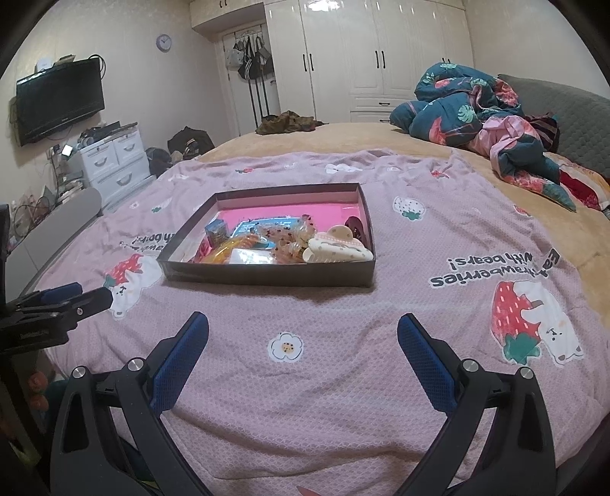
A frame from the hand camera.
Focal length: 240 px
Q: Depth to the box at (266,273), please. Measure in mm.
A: Roughly 272mm.
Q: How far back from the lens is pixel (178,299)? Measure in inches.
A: Roughly 10.8in.
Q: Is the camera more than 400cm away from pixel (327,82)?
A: Nope.
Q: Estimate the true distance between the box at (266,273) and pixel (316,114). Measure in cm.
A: Roughly 260.9cm.
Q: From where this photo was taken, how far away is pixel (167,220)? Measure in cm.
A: Roughly 46.7cm.
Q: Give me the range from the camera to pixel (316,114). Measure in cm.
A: Roughly 234.5cm.
